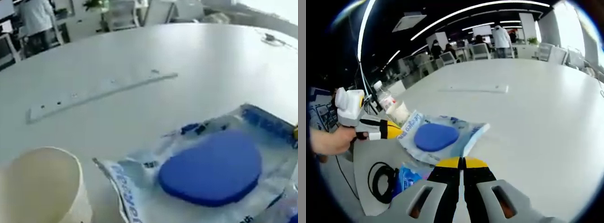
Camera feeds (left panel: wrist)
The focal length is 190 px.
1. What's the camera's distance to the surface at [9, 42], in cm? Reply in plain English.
It's about 177.5 cm away.
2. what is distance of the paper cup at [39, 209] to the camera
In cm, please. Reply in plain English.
It's 10.8 cm away.
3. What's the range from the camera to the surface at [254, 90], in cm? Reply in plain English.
That's 33.3 cm.
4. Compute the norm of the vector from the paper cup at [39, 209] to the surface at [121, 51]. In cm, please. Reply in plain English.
My estimate is 49.7 cm.
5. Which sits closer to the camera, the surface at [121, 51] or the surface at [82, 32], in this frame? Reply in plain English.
The surface at [121, 51] is in front.
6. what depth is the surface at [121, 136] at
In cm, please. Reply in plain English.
It's about 23.4 cm away.
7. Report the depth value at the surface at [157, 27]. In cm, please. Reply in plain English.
Estimated at 87.1 cm.
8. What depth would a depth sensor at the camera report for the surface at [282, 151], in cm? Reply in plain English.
It's 16.9 cm away.
